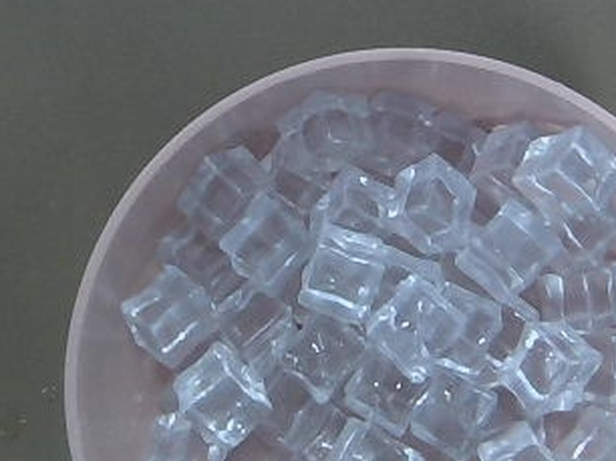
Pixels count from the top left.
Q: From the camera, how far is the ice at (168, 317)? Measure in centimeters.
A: Roughly 30.5cm from the viewpoint.
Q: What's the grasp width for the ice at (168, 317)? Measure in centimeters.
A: 2.7cm, roughly.
